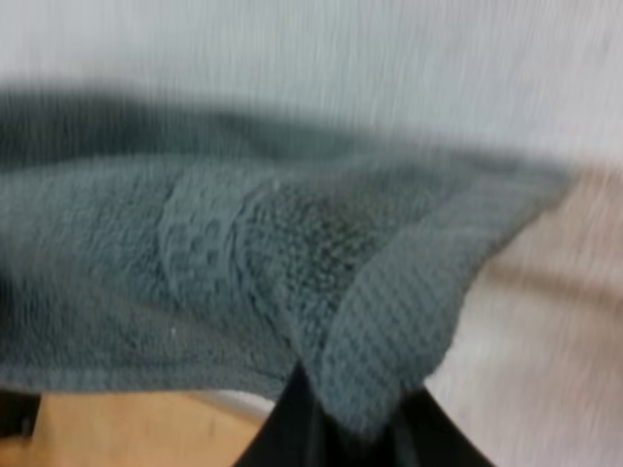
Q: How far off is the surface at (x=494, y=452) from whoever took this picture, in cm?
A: 34.2 cm.
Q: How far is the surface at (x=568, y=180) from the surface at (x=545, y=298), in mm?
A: 67 mm.
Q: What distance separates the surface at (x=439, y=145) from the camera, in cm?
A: 36.0 cm.
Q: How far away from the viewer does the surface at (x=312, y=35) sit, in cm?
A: 40.7 cm.
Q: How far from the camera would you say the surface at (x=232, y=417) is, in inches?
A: 17.0 in.
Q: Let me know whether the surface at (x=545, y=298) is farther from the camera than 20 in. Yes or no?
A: No.
